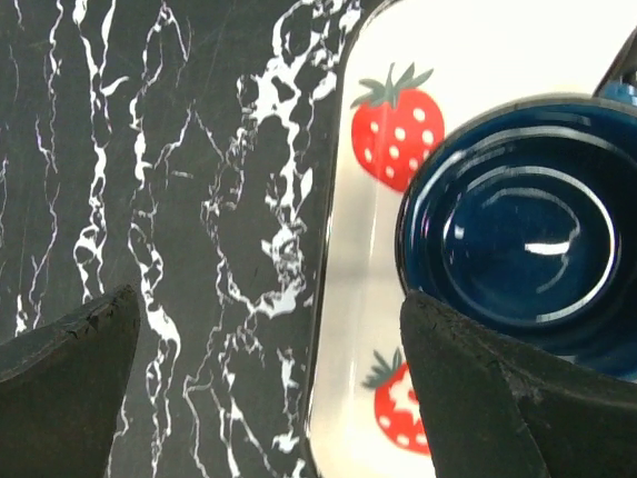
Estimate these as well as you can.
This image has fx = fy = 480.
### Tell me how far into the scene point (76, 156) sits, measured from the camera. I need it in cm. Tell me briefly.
It's about 31.5 centimetres away.

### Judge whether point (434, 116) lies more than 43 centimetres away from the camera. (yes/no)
no

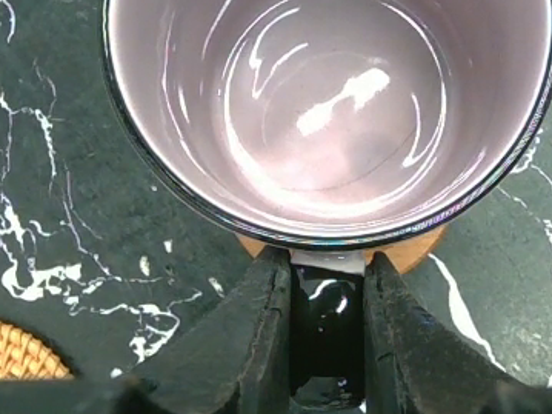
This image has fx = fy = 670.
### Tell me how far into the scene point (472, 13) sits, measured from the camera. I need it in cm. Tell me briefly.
It's about 14.3 centimetres away.

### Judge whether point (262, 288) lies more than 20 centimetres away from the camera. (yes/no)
no

